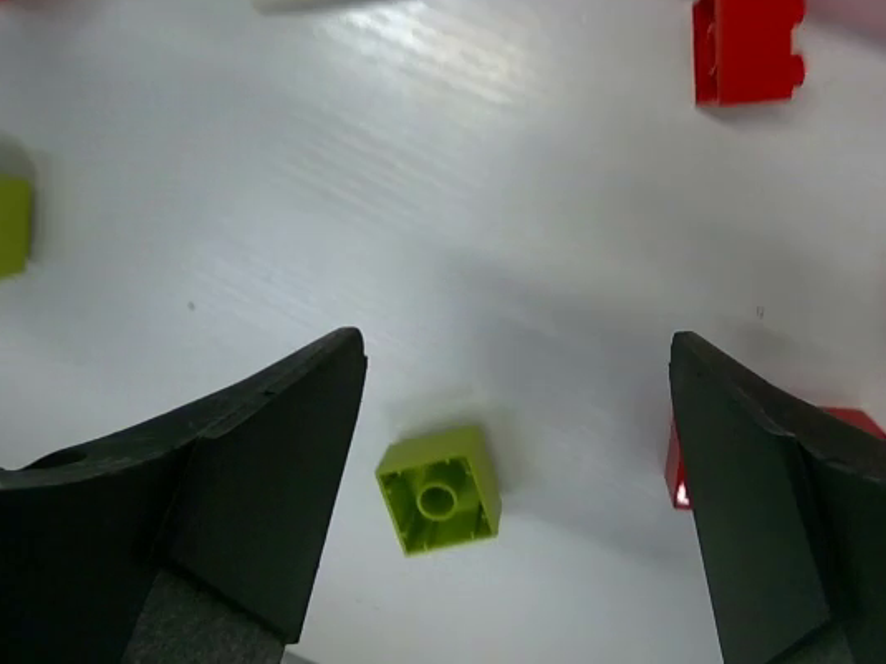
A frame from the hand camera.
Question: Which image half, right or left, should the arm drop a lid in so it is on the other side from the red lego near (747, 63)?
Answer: left

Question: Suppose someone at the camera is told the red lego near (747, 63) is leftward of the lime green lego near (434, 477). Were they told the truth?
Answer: no

